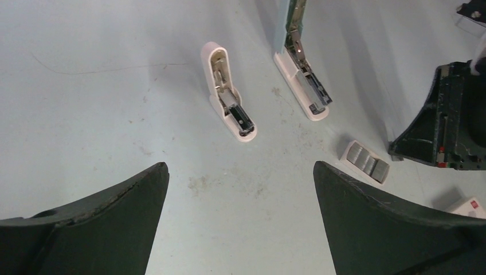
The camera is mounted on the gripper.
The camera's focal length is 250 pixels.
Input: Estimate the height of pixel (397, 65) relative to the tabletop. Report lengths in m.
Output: 0.000 m
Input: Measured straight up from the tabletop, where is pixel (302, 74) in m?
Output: 0.028 m
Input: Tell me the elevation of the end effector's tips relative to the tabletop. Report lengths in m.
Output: 0.121 m
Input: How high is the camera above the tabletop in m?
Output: 0.267 m
